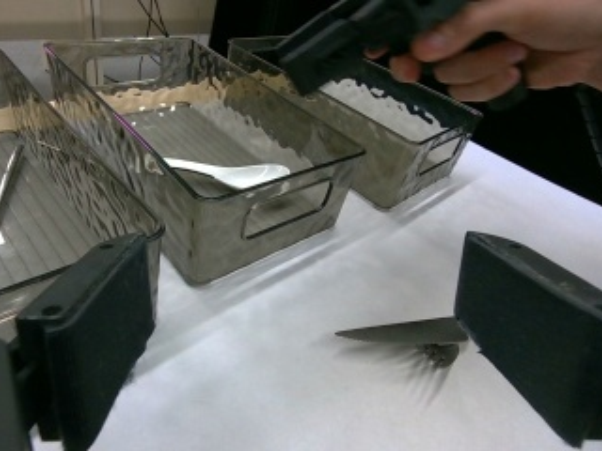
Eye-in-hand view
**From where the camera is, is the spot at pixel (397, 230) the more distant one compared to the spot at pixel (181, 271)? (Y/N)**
Y.

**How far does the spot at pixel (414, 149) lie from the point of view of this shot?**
36.0 cm.

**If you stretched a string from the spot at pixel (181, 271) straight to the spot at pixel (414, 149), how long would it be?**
22.1 cm.

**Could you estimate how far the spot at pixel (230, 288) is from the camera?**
28.2 cm.

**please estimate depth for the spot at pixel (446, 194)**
46.1 cm.

